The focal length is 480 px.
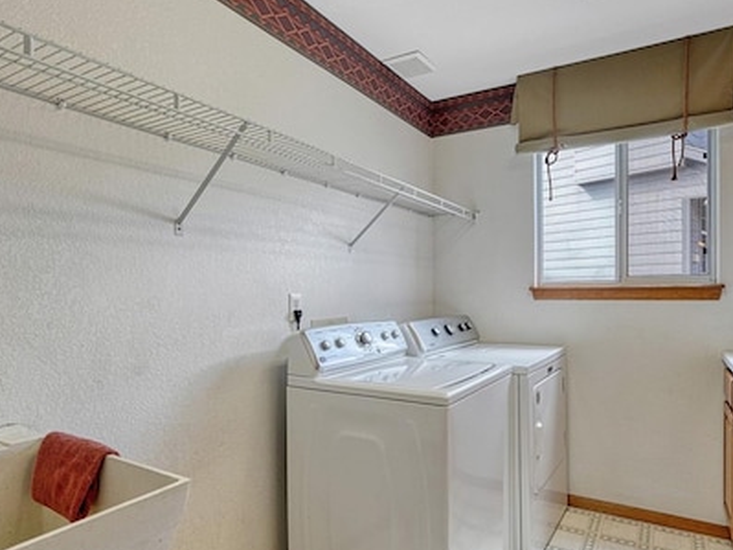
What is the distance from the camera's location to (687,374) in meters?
2.29

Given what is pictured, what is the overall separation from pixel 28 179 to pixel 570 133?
240cm

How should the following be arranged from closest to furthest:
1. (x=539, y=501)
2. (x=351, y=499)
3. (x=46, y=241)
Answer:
(x=46, y=241)
(x=351, y=499)
(x=539, y=501)

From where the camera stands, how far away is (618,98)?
7.91 ft

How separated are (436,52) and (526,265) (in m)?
1.26

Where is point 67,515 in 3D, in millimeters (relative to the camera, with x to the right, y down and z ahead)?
(-584, 475, 961)

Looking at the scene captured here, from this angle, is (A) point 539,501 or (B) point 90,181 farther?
(A) point 539,501

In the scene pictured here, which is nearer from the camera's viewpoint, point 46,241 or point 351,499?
point 46,241

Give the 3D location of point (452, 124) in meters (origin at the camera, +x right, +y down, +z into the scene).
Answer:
(0.56, -0.95, 3.03)

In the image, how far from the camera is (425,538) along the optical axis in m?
1.47

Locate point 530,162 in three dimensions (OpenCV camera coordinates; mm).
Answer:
(979, -661, 2789)

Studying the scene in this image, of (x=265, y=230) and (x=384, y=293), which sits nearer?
(x=265, y=230)

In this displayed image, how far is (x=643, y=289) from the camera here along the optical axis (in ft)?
7.88

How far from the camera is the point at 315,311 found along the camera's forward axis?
2.07m

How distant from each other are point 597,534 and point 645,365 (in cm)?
89

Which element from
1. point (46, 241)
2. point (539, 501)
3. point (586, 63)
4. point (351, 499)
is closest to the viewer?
point (46, 241)

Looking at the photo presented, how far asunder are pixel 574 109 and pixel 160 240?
7.13 ft

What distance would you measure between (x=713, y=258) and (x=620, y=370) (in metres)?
0.73

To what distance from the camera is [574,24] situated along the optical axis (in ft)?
7.12

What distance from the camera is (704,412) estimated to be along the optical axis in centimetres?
225

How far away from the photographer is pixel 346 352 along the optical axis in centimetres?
189

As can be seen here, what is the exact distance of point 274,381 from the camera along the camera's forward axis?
1883 millimetres

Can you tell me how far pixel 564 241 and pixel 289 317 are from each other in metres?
1.70
